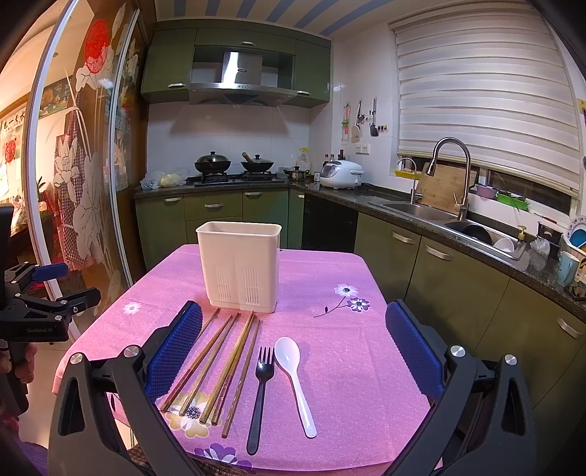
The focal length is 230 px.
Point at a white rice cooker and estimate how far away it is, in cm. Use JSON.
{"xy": [338, 174], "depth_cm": 153.1}
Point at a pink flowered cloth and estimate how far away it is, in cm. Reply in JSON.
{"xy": [367, 404], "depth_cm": 22.6}
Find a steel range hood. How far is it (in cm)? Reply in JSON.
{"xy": [241, 86], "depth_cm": 147.8}
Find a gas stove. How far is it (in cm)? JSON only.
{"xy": [224, 177], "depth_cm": 183.1}
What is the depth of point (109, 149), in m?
0.88
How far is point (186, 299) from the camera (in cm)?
42.8
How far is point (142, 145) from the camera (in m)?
1.59
